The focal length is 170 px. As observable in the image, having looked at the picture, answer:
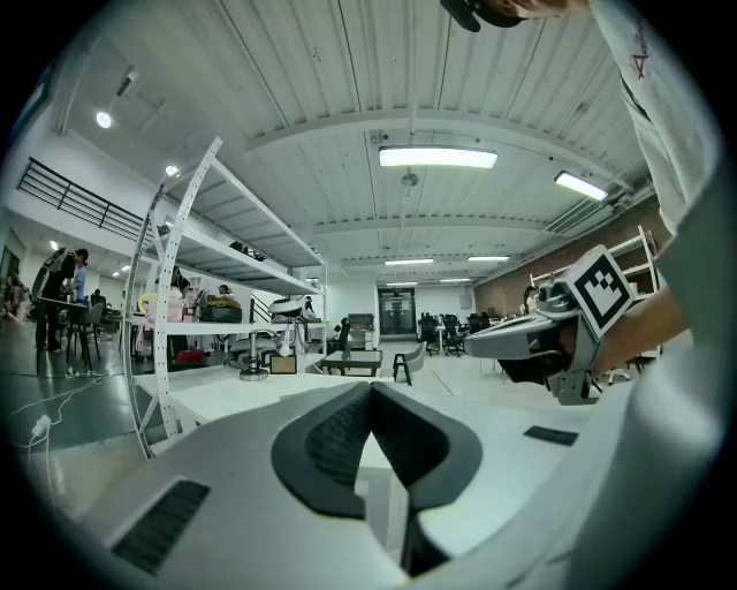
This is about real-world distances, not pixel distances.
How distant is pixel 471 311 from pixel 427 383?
331.8 centimetres

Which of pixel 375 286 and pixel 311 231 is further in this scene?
pixel 375 286

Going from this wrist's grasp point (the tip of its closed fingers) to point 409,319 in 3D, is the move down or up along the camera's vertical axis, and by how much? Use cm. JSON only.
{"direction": "down", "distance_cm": 74.6}

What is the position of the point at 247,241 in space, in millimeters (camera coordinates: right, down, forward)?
(-1213, -512, 1540)

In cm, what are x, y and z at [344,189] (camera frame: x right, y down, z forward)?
(-30.0, -146.9, 228.2)

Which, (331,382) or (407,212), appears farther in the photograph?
(407,212)

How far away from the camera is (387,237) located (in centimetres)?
374.9

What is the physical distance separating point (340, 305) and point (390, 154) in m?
4.051

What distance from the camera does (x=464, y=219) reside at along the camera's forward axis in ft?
9.349

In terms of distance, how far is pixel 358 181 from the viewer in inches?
83.87

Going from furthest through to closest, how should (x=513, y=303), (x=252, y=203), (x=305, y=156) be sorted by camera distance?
(x=513, y=303)
(x=305, y=156)
(x=252, y=203)

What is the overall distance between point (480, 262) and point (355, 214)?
4069mm

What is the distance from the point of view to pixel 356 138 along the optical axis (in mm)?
1478

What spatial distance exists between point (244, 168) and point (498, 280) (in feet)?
21.191

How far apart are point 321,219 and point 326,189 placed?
79.8cm

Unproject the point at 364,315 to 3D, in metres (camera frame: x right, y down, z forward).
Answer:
(-0.036, 0.661, 4.790)

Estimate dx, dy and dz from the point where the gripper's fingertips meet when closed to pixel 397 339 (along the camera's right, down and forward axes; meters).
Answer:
(0.891, 1.292, 4.610)

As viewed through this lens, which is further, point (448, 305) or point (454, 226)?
point (448, 305)

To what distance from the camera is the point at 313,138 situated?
4.194ft

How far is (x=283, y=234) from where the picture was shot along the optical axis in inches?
58.31

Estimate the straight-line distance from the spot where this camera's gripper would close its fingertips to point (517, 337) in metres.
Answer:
0.139

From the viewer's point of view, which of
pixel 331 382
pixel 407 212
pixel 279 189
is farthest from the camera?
pixel 407 212

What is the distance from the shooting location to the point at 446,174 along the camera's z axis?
194.1 cm

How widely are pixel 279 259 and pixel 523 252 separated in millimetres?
6343

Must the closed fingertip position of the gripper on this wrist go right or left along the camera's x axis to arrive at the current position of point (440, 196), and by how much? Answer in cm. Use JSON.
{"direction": "right", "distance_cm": 116.3}

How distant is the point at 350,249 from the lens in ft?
14.049

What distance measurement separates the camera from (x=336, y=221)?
10.161ft
